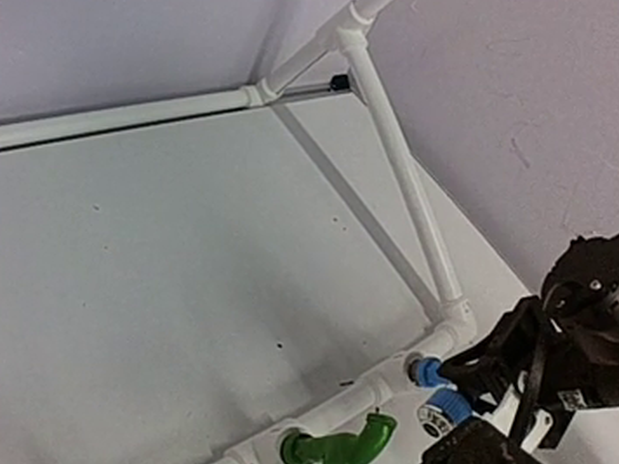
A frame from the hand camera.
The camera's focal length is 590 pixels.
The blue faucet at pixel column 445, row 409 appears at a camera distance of 446 millimeters.
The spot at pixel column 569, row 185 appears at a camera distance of 721 millimeters.
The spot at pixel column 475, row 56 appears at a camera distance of 772 millimeters.
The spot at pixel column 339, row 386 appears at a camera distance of 549 millimeters.
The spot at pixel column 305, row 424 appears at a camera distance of 483 millimeters.
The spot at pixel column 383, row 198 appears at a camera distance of 758 millimeters.
